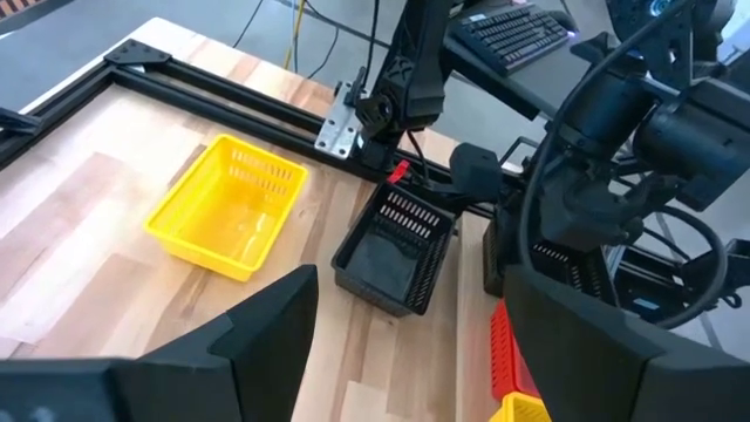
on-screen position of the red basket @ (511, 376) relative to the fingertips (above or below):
below
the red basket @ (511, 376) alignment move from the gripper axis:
right 10.9 centimeters and down 19.7 centimeters
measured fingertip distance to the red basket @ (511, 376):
28.4 centimeters
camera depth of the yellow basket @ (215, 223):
43.5 centimeters
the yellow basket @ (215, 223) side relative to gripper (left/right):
left
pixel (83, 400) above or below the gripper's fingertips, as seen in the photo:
below
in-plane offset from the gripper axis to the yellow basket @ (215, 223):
left 19.9 centimeters and down 10.3 centimeters
